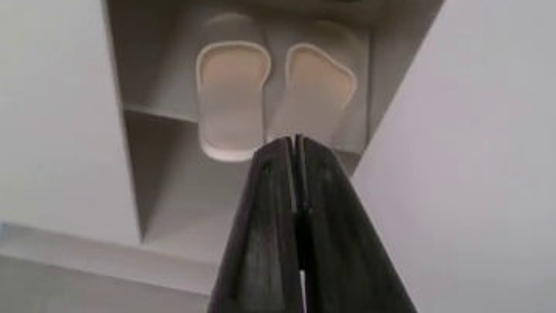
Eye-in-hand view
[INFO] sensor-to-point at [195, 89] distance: 24.1 inches
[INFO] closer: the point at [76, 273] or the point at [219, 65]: the point at [219, 65]
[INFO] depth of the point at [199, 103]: 23.4 inches
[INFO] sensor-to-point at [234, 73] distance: 24.3 inches
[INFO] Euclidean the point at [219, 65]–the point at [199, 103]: 2.3 inches
